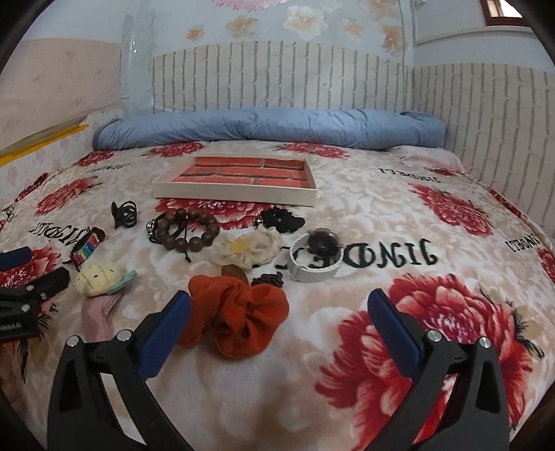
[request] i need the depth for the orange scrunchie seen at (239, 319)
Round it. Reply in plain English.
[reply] 5 inches, roughly.
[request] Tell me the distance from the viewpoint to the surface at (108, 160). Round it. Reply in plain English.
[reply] Approximately 30 inches.
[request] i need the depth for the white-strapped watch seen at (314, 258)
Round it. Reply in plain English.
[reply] 10 inches.
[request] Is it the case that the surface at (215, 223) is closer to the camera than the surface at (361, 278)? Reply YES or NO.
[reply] NO.
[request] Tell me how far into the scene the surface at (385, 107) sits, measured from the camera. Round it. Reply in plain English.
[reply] I'd say 46 inches.
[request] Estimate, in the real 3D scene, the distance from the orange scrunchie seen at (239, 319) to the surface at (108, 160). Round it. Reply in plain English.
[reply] Around 42 inches, point to point.
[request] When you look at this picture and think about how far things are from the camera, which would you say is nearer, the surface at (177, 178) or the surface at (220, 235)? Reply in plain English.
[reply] The surface at (220, 235) is closer.
